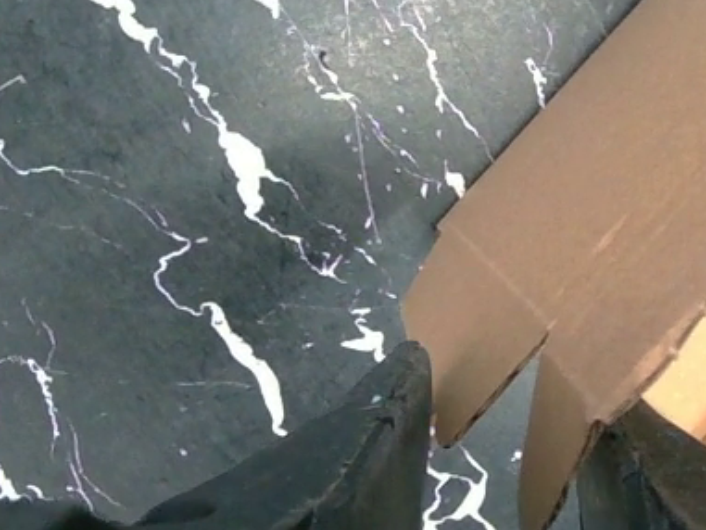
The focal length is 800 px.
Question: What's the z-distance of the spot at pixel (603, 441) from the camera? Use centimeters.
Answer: ~9.1 centimeters

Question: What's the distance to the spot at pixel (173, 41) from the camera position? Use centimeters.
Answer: ~26.3 centimeters

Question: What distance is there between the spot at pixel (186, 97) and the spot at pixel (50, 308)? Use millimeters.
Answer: ~80 millimeters

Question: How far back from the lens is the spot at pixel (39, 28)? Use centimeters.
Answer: ~26.3 centimeters

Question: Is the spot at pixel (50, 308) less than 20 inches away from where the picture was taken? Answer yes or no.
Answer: yes

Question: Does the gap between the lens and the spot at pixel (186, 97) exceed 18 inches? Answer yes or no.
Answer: no

